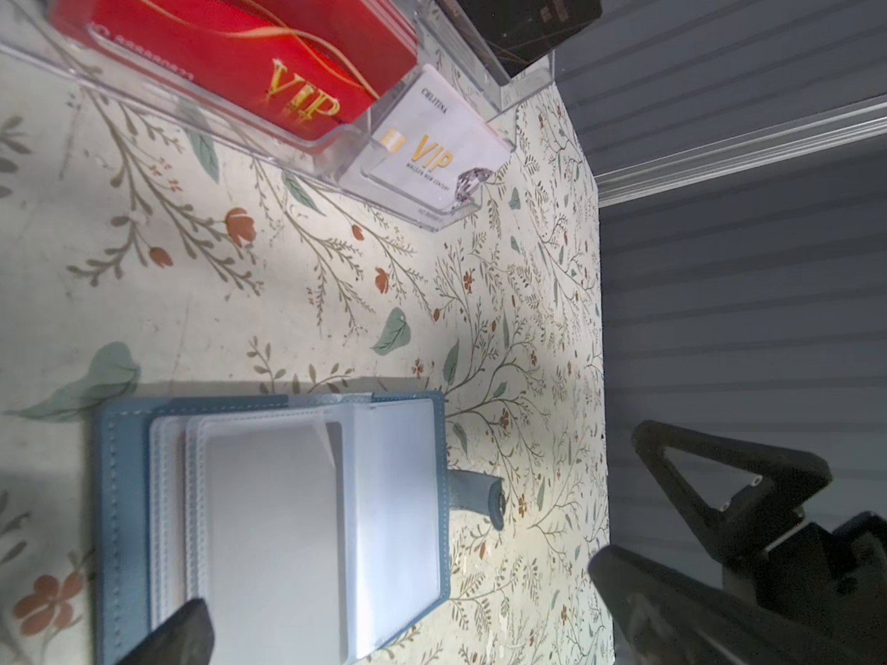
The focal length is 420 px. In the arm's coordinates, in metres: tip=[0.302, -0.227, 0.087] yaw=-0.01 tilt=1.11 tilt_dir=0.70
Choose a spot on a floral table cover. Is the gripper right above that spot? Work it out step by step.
Floral table cover: at (64, 255)
Going straight down, the gripper lands at: (242, 580)
Gap right in the image ≈ -0.049 m
Gap up in the image ≈ 0.080 m
Image right, in the arm's axes = (cos(yaw), sin(yaw)) = (cos(-0.01), sin(-0.01)) = (1.000, -0.010)
Image up, in the arm's axes = (-sin(yaw), cos(yaw)) = (0.010, 1.000)
Move = gap right · image right + gap up · image up = -0.049 · (1.000, -0.010) + 0.080 · (0.010, 1.000) = (-0.048, 0.080) m
New position = tip + move = (0.302, -0.227) + (-0.048, 0.080) = (0.254, -0.147) m
Distance to move = √((-0.048)² + 0.080²) = 0.093 m
Lined up (within 0.02 m)? 0.093 ≥ 0.02, so no
